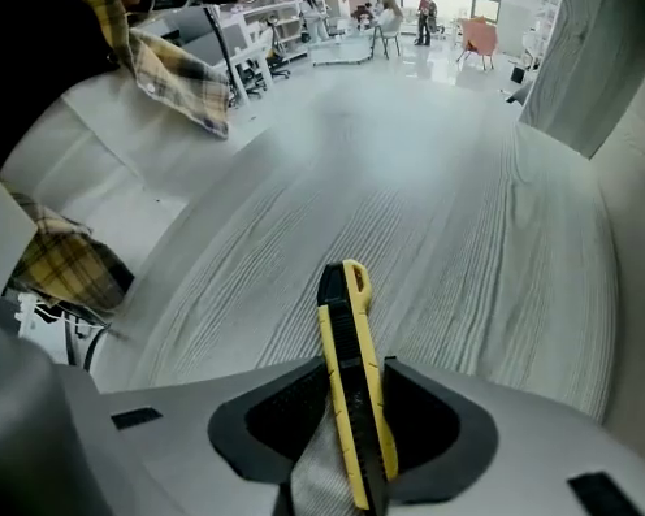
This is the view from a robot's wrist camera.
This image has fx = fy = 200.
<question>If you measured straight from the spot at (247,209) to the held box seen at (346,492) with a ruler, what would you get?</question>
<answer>No held box in view, so I can't say.</answer>
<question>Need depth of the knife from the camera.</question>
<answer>9.9 centimetres</answer>
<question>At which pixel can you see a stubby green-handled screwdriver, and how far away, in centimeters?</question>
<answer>I can't spot any stubby green-handled screwdriver.</answer>
